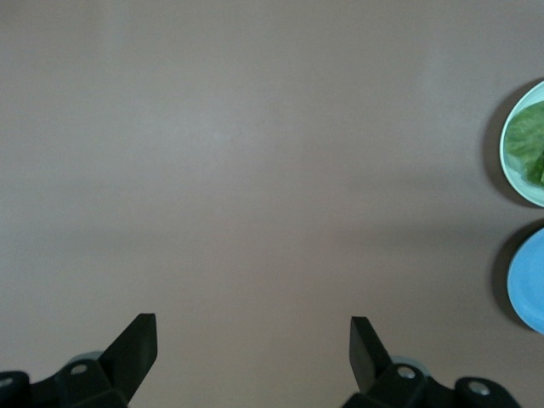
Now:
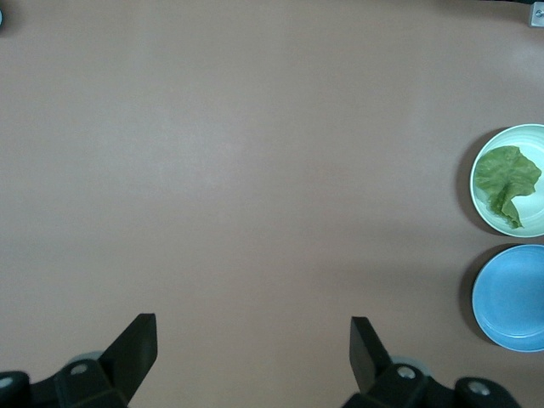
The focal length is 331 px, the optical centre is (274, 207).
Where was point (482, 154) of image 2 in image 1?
[514, 113]
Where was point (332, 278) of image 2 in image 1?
[344, 269]
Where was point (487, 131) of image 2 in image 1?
[521, 84]
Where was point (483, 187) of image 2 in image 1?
[516, 154]
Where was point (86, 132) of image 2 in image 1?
[67, 134]
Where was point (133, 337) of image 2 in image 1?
on the gripper
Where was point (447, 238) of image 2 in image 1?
[474, 216]
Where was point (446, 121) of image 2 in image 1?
[468, 78]
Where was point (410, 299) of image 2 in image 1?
[434, 286]
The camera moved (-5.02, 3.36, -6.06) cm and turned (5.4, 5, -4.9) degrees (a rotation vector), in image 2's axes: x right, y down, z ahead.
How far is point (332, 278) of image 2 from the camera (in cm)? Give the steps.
Same point in image 1: (344, 269)
Lens distortion: small
Corrected for the turn = (344, 269) rotated by (-5.4, -5, 4.9) degrees = (309, 305)
Disparity in y = 305 − 278 = 27 px
Pixels from centre = 305 − 207 = 98 px
Depth = (focal length × move down − pixels from centre × move ahead) ÷ disparity = (331 × 3.36 − 98 × (-6.06)) ÷ 27 = (1112.16 − (-593.88)) ÷ 27 = 1706.04 ÷ 27 = 63.2 cm
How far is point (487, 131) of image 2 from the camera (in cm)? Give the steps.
Same point in image 1: (521, 84)
Lens distortion: small
Corrected for the turn = (521, 84) rotated by (-5.4, -5, 4.9) degrees = (480, 143)
Disparity in y = 143 − 131 = 12 px
Pixels from centre = 143 − 207 = -64 px
Depth = (focal length × move down − pixels from centre × move ahead) ÷ disparity = (331 × 3.36 − (-64) × (-6.06)) ÷ 12 = (1112.16 − 387.84) ÷ 12 = 724.32 ÷ 12 = 60.4 cm
